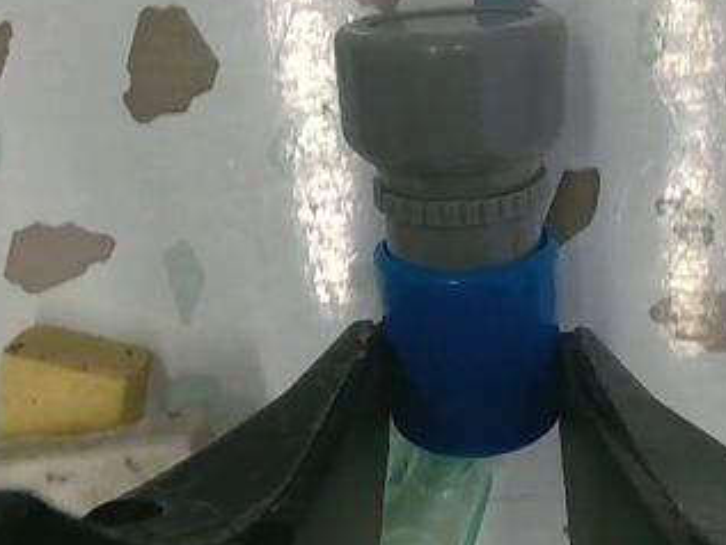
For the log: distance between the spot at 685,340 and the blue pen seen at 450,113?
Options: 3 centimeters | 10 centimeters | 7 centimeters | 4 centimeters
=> 7 centimeters
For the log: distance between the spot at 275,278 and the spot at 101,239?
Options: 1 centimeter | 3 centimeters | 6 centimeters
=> 3 centimeters
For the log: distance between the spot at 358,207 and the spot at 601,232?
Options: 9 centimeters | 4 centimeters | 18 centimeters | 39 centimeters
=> 4 centimeters
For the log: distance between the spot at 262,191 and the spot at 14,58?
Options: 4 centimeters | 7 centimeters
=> 4 centimeters
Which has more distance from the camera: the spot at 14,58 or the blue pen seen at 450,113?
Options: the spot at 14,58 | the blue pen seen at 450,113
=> the spot at 14,58
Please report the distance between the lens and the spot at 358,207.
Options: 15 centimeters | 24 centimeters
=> 15 centimeters
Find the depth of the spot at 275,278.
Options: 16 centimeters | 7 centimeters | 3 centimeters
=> 16 centimeters
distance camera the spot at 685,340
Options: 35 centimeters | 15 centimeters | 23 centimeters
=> 15 centimeters
